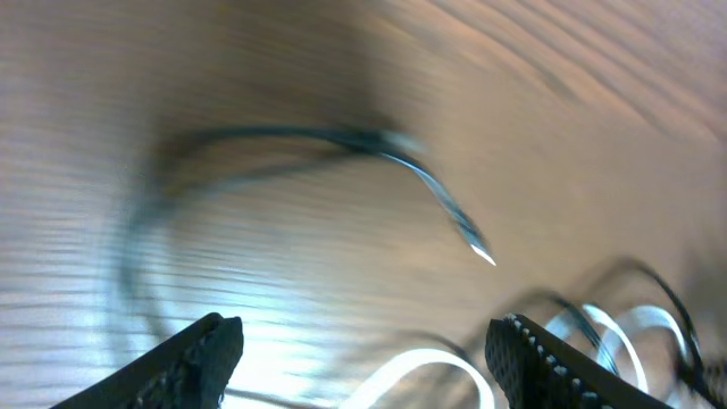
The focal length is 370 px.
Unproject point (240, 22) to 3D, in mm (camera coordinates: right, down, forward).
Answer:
(-52, -75, 150)

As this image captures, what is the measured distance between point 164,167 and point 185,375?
0.096 m

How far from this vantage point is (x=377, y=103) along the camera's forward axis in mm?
176

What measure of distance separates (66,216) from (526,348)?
0.515 feet

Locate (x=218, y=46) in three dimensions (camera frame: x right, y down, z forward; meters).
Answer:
(-0.060, -0.064, 0.148)

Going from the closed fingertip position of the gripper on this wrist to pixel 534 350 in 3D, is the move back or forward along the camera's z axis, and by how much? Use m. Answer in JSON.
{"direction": "back", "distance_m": 0.018}

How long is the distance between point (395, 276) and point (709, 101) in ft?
0.920

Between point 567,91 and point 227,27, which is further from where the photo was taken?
point 567,91

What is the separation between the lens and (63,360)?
13.7 cm

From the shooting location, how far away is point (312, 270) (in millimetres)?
171

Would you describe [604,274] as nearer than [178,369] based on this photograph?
No

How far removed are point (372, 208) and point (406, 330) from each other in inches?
2.65

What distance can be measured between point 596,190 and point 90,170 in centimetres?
27.1

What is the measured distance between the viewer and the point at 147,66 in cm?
13.9

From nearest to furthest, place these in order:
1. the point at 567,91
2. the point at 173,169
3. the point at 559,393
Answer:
the point at 559,393 < the point at 173,169 < the point at 567,91

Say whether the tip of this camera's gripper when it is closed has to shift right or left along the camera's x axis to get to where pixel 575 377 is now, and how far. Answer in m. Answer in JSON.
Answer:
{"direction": "right", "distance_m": 0.037}

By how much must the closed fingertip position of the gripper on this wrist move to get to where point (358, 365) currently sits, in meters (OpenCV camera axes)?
(-0.003, 0.046, 0.088)

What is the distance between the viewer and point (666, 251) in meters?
0.270

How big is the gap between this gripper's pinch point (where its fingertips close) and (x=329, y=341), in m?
0.089

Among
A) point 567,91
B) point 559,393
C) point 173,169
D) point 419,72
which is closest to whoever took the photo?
point 559,393

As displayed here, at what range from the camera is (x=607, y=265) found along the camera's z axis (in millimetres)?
247

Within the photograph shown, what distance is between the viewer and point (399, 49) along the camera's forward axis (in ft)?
0.582

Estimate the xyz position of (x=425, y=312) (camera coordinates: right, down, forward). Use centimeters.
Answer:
(3.1, 5.7, 19.6)

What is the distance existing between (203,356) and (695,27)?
0.361 meters

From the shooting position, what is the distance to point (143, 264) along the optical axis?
14.4 cm

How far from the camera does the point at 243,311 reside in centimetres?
16.1

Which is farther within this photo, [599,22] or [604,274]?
[604,274]
